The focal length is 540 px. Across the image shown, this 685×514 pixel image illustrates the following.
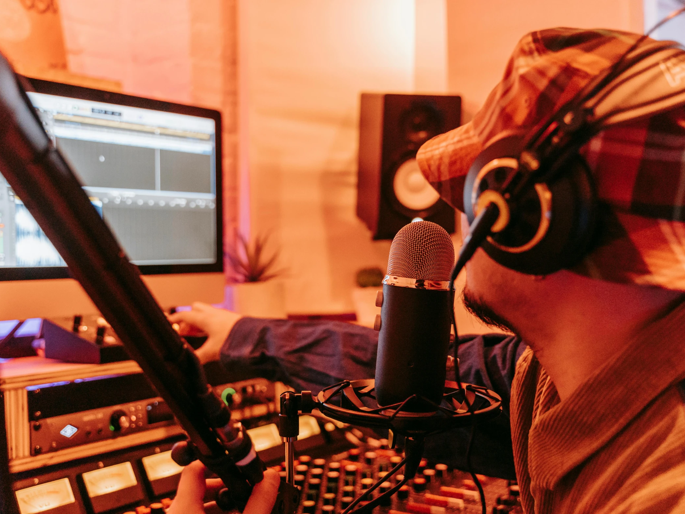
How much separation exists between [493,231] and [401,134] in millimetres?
1256

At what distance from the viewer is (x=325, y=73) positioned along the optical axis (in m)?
1.87

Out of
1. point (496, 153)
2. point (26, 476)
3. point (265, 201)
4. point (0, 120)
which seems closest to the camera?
point (0, 120)

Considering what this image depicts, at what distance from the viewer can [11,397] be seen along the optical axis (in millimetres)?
803

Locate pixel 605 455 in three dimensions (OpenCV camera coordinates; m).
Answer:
(0.27, 0.20, 0.54)

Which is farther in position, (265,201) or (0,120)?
(265,201)

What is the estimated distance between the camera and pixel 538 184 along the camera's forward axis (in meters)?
0.46

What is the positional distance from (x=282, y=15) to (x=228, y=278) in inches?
34.6

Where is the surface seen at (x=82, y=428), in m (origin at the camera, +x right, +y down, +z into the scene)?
(-0.41, 0.27, 0.84)

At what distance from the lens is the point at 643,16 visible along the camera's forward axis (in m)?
1.71

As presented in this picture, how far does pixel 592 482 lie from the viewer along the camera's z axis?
21.5 inches

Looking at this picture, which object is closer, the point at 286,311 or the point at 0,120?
the point at 0,120

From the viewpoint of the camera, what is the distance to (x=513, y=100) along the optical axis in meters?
0.52

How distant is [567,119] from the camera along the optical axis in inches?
17.0

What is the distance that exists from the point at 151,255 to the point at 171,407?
32.4 inches

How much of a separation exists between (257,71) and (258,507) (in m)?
1.50

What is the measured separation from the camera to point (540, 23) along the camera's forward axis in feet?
6.10

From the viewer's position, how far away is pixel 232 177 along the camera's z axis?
1764 mm

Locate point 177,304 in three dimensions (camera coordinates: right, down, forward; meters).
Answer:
(-0.35, 0.10, 1.16)

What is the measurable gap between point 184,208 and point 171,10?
78 centimetres

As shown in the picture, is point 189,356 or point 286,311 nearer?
point 189,356

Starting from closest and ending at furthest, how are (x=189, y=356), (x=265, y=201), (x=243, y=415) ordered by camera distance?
(x=189, y=356), (x=243, y=415), (x=265, y=201)

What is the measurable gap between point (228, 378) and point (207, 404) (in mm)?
693
